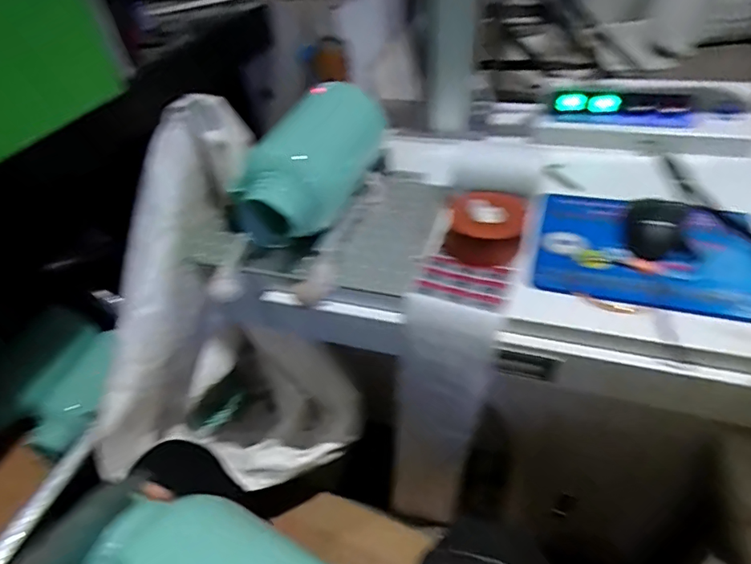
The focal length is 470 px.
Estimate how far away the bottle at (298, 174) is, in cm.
61.8
